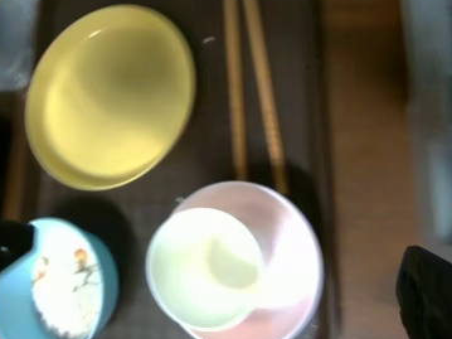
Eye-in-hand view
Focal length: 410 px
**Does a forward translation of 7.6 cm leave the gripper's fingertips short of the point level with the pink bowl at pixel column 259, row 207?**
Yep

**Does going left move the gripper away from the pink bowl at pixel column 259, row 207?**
Yep

